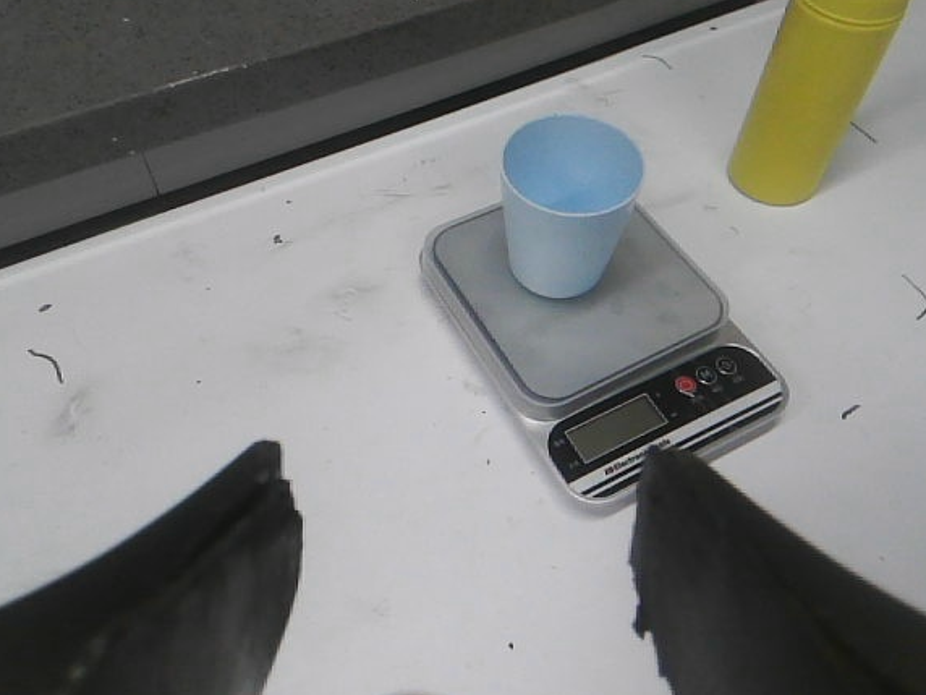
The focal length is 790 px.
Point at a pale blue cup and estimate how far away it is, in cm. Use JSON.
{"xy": [573, 169], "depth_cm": 44.1}
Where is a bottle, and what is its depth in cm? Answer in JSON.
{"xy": [842, 15], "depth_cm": 44.6}
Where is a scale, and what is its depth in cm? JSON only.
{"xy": [612, 371], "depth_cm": 43.4}
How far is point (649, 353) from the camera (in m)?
0.441
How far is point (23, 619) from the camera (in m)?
0.070
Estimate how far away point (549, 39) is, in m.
0.631
